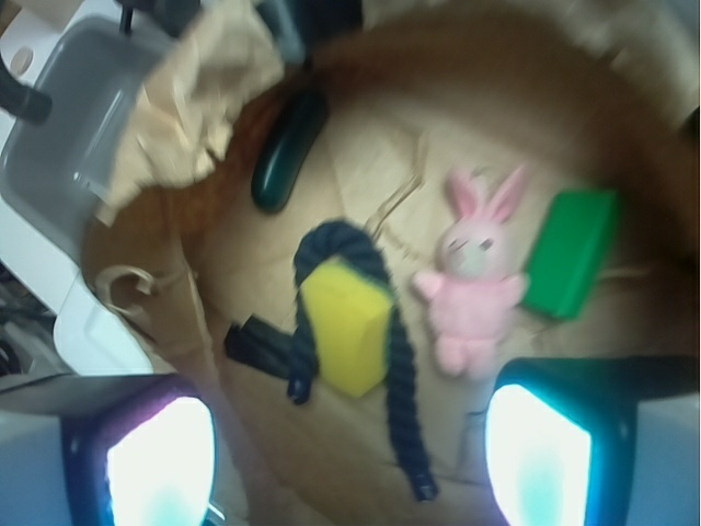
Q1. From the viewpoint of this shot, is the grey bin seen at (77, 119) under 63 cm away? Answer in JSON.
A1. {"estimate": true}

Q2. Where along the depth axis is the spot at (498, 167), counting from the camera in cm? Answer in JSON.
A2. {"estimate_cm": 19.6}

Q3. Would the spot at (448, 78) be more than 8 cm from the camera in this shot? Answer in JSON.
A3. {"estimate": true}

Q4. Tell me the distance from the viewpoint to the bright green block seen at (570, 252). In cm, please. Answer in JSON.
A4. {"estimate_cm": 16.9}

